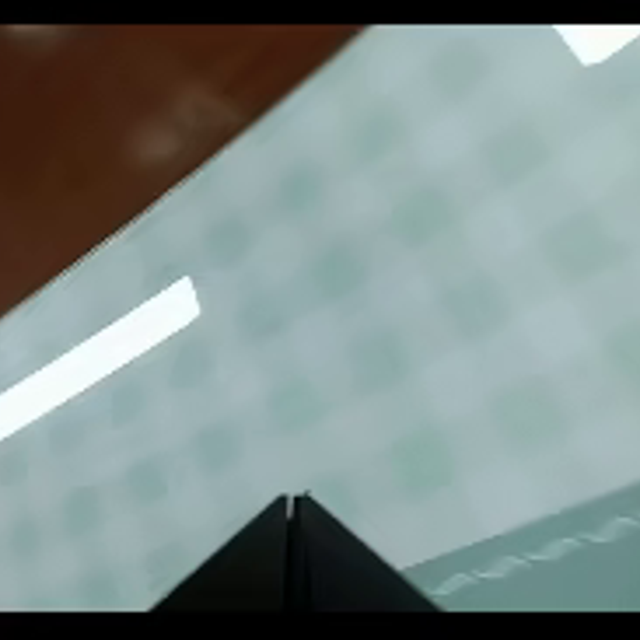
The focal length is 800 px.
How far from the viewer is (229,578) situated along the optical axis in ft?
0.461

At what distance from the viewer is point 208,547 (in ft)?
1.844

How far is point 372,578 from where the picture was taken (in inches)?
5.60

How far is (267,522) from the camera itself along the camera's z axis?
174 mm

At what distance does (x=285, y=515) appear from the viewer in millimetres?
180

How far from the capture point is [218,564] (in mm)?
148
